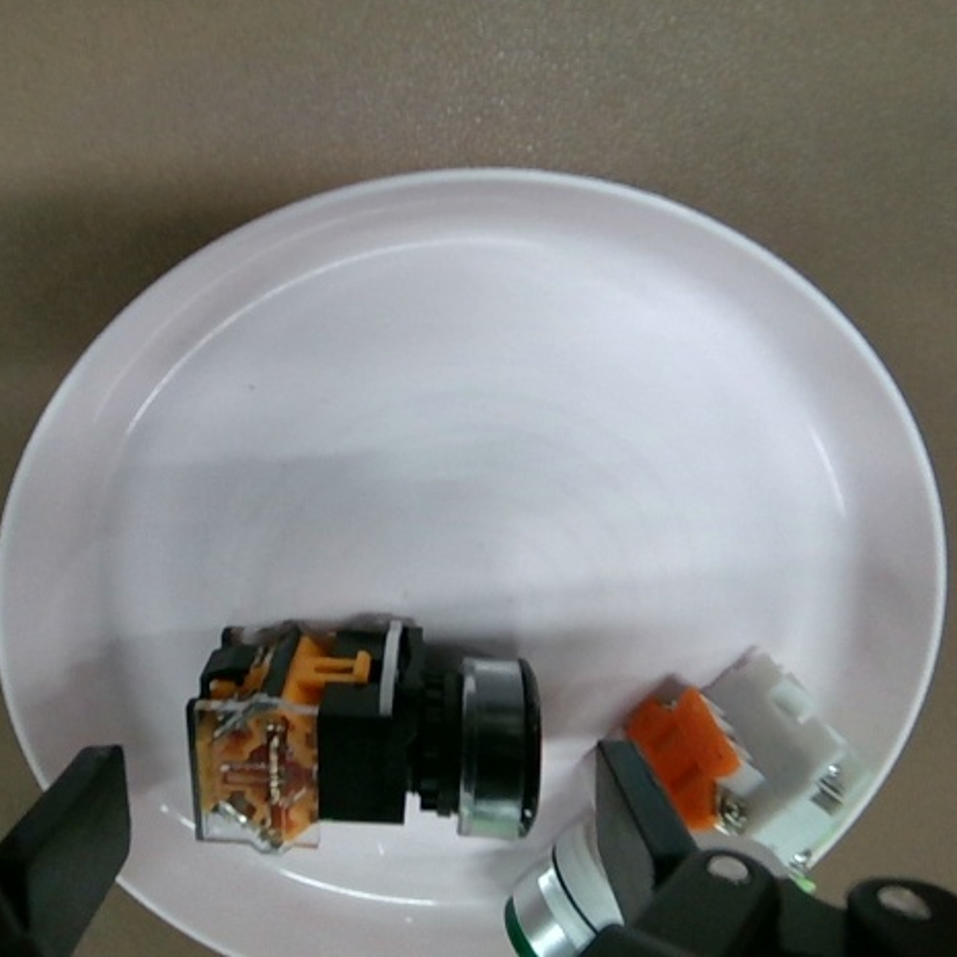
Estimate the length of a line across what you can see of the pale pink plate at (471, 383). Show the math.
Real size ≈ 17.7 cm
Edges: (9, 706), (910, 417)
Size in pixels = √((910 − 9)² + (706 − 417)²) = 946 px
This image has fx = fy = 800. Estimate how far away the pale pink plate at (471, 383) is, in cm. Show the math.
Depth = focal length × real size ÷ size in pixels = 800 × 17.7 ÷ 946 = 15.0 cm
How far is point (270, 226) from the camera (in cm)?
12.9
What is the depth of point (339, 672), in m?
0.159
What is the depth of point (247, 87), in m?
0.139
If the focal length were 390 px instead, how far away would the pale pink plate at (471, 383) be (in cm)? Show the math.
Depth = focal length × real size ÷ size in pixels = 390 × 17.7 ÷ 946 = 7.3 cm
